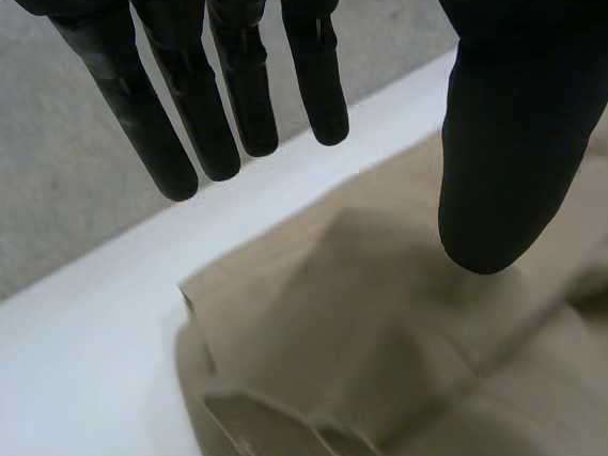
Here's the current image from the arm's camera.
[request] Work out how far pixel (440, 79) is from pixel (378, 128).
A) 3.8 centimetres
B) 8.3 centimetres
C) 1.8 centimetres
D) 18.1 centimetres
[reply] D) 18.1 centimetres
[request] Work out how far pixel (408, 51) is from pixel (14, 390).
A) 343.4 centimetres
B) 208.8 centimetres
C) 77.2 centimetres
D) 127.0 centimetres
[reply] C) 77.2 centimetres
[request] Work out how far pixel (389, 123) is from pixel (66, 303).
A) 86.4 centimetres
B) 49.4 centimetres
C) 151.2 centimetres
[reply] B) 49.4 centimetres
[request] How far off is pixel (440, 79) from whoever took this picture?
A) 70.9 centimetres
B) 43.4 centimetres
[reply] A) 70.9 centimetres
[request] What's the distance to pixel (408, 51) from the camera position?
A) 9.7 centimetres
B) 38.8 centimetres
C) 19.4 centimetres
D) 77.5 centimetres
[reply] D) 77.5 centimetres
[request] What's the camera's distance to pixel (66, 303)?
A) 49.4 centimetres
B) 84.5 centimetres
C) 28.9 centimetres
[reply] A) 49.4 centimetres
